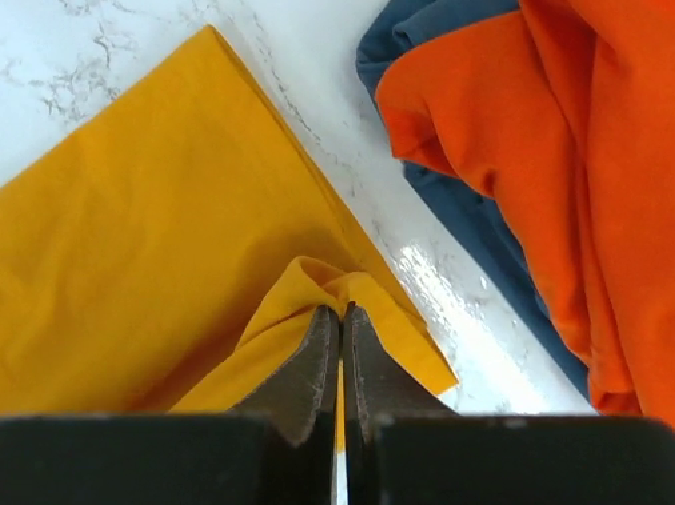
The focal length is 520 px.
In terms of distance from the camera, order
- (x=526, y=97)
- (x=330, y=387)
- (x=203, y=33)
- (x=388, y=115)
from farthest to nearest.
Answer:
(x=203, y=33) → (x=388, y=115) → (x=526, y=97) → (x=330, y=387)

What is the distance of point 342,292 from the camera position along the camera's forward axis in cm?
17.0

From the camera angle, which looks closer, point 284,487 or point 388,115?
point 284,487

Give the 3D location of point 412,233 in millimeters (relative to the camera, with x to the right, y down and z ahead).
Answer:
(35, -9, 242)

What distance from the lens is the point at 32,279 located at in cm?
23.7

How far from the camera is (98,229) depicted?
238 millimetres

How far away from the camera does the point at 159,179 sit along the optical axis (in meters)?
0.24

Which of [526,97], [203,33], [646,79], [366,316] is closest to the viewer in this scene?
[366,316]

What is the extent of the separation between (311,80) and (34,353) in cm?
17.7

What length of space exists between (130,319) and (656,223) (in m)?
0.21

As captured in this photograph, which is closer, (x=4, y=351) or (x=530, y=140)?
(x=530, y=140)

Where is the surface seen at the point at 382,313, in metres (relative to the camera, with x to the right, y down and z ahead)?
(0.017, 0.023, 0.200)

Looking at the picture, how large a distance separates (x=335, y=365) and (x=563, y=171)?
12.4 centimetres

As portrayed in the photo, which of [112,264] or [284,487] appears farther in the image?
[112,264]

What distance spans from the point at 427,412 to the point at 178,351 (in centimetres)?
17.8

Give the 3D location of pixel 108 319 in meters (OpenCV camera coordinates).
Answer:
(-0.103, 0.030, 0.236)

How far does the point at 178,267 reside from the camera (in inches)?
9.23

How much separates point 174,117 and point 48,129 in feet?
0.19

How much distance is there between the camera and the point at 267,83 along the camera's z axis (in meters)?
0.24

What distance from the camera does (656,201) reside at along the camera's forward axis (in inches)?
6.82

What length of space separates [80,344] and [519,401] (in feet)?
0.67

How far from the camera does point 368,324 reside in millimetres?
129

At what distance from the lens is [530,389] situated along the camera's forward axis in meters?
0.25
